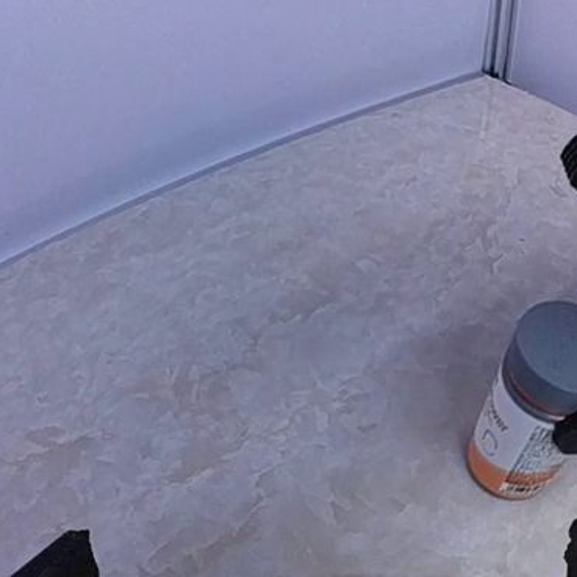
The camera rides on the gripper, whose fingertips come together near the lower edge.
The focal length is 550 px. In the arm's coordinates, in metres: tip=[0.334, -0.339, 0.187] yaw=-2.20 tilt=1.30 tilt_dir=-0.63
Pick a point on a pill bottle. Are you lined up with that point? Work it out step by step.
Pill bottle: at (565, 355)
Spot straight below the gripper: below the picture
Error right in the picture: about 0.097 m
Error up in the picture: about 0.104 m
Picture right, in the arm's axes = (cos(yaw), sin(yaw)) = (cos(-2.20), sin(-2.20)) = (-0.589, -0.808)
Picture up, in the arm's axes = (-sin(yaw), cos(yaw)) = (0.808, -0.589)
Move = error right * picture right + error up * picture up = 0.097 * (-0.589, -0.808) + 0.104 * (0.808, -0.589) = (0.027, -0.140) m
Target = tip + move = (0.334, -0.339) + (0.027, -0.140) = (0.361, -0.479) m
Distance to move = sqrt(0.027^2 + (-0.140)^2) = 0.143 m
Lined up (within 0.02 m)? 0.143 >= 0.02, so no
